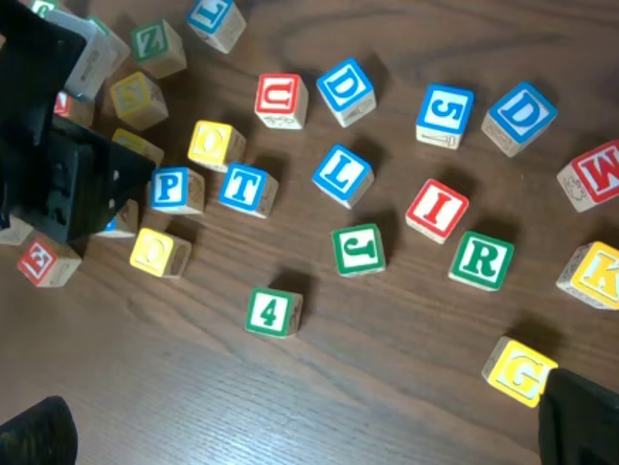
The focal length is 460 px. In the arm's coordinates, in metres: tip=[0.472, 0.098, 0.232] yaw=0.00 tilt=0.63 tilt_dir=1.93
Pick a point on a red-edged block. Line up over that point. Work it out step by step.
Red-edged block: pixel (436, 210)
Going straight down, the gripper lands at: (376, 353)
Gap right in the picture ≈ 0.042 m
Gap up in the picture ≈ 0.092 m
Picture right, in the arm's axes = (cos(yaw), sin(yaw)) = (cos(0.00), sin(0.00)) = (1.000, 0.000)
Picture up, in the arm's axes = (-sin(yaw), cos(yaw)) = (0.000, 1.000)
Move = gap right × picture right + gap up × picture up = 0.042 × (1.000, 0.000) + 0.092 × (0.000, 1.000) = (0.042, 0.092) m
New position = tip + move = (0.472, 0.098) + (0.042, 0.092) = (0.514, 0.190) m
Distance to move = √(0.042² + 0.092²) = 0.101 m
Already lined up (within 0.02 m)? 0.101 ≥ 0.02, so no
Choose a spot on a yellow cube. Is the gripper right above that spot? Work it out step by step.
Yellow cube: pixel (516, 370)
Going straight down, the gripper lands at: (376, 353)
Gap right in the picture ≈ 0.084 m
Gap up in the picture ≈ -0.006 m
Picture right, in the arm's axes = (cos(yaw), sin(yaw)) = (cos(0.00), sin(0.00)) = (1.000, 0.000)
Picture up, in the arm's axes = (-sin(yaw), cos(yaw)) = (0.000, 1.000)
Move = gap right × picture right + gap up × picture up = 0.084 × (1.000, 0.000) + (-0.006) × (0.000, 1.000) = (0.084, -0.006) m
New position = tip + move = (0.472, 0.098) + (0.084, -0.006) = (0.556, 0.092) m
Distance to move = √(0.084² + (-0.006)²) = 0.084 m
Lined up (within 0.02 m)? 0.084 ≥ 0.02, so no
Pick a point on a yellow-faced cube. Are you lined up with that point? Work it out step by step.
Yellow-faced cube: pixel (217, 142)
Going straight down, the gripper lands at: (376, 353)
Gap right in the picture ≈ -0.110 m
Gap up in the picture ≈ 0.151 m
Picture right, in the arm's axes = (cos(yaw), sin(yaw)) = (cos(0.00), sin(0.00)) = (1.000, 0.000)
Picture up, in the arm's axes = (-sin(yaw), cos(yaw)) = (0.000, 1.000)
Move = gap right × picture right + gap up × picture up = -0.110 × (1.000, 0.000) + 0.151 × (0.000, 1.000) = (-0.110, 0.151) m
New position = tip + move = (0.472, 0.098) + (-0.110, 0.151) = (0.362, 0.249) m
Distance to move = √((-0.110)² + 0.151²) = 0.187 m
Lined up (within 0.02 m)? 0.187 ≥ 0.02, so no
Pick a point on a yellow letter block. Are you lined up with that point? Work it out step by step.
Yellow letter block: pixel (160, 254)
Going straight down, the gripper lands at: (376, 353)
Gap right in the picture ≈ -0.154 m
Gap up in the picture ≈ 0.070 m
Picture right, in the arm's axes = (cos(yaw), sin(yaw)) = (cos(0.00), sin(0.00)) = (1.000, 0.000)
Picture up, in the arm's axes = (-sin(yaw), cos(yaw)) = (0.000, 1.000)
Move = gap right × picture right + gap up × picture up = -0.154 × (1.000, 0.000) + 0.070 × (0.000, 1.000) = (-0.154, 0.070) m
New position = tip + move = (0.472, 0.098) + (-0.154, 0.070) = (0.318, 0.168) m
Distance to move = √((-0.154)² + 0.070²) = 0.169 m
Lined up (within 0.02 m)? 0.169 ≥ 0.02, so no
